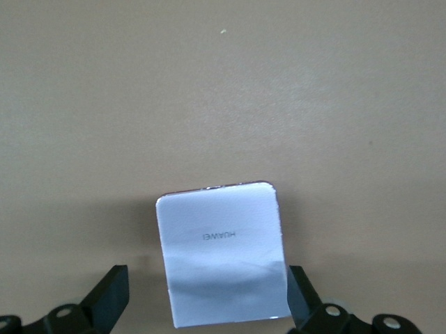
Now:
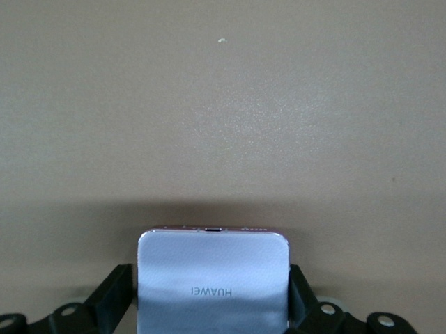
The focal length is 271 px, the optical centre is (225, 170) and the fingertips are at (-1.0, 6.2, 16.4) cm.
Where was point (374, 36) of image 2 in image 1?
[352, 22]
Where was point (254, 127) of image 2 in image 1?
[253, 103]
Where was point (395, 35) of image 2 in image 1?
[370, 20]
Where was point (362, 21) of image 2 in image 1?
[342, 10]
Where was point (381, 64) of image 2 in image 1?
[358, 46]
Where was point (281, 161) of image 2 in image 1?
[277, 131]
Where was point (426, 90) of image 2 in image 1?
[397, 66]
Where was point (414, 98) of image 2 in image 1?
[387, 74]
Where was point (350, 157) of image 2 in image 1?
[334, 125]
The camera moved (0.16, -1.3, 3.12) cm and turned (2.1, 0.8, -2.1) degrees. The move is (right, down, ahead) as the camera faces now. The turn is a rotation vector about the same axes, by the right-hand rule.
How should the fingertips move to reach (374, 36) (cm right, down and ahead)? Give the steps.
Same point in image 1: (352, 22)
Lens distortion: small
With the camera's turn undone = (352, 22) rotated by (-2.1, -0.8, 2.1) degrees = (350, 40)
Parallax in x = 350 - 374 = -24 px
Pixels from centre = 350 - 225 = 125 px
Depth = (focal length × move right - pixels from centre × move ahead) / parallax = (271 × 0.16 - 125 × 3.12) / (-24) = (43.36 - 390) / (-24) = -346.64 / (-24) = 14.4 cm
Right of the camera = (x - centre x) × depth / focal length = (374 - 225) × 14.4 / 271 = 7.9 cm
Down from the camera = (y - centre y) × depth / focal length = (36 - 170) × 14.4 / 271 = -7.1 cm
From the fingertips = (right, down, depth) - fingertips = (7.9, -7.1, 14.4) - (-1.0, 6.2, 16.4) = (8.9, -13.3, -2.0) cm
If I closed now, would that point be between the fingertips? no
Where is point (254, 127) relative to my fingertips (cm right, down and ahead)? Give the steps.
Same point in image 1: (253, 103)
Lens distortion: small
With the camera's turn undone = (253, 103) rotated by (-2.1, -0.8, 2.1) degrees = (251, 115)
Parallax in y = 115 - 127 = -12 px
Pixels from centre = 115 - 170 = -55 px
Depth = (focal length × move down - pixels from centre × move ahead) / parallax = (271 × (-1.3) - (-55) × 3.12) / (-12) = (-352.3 - (-171.6)) / (-12) = -180.7 / (-12) = 15.1 cm
Right of the camera = (x - centre x) × depth / focal length = (254 - 225) × 15.1 / 271 = 1.6 cm
Down from the camera = (y - centre y) × depth / focal length = (127 - 170) × 15.1 / 271 = -2.4 cm
From the fingertips = (right, down, depth) - fingertips = (1.6, -2.4, 15.1) - (-1.0, 6.2, 16.4) = (2.6, -8.6, -1.3) cm
If I closed now, would that point be between the fingertips? no
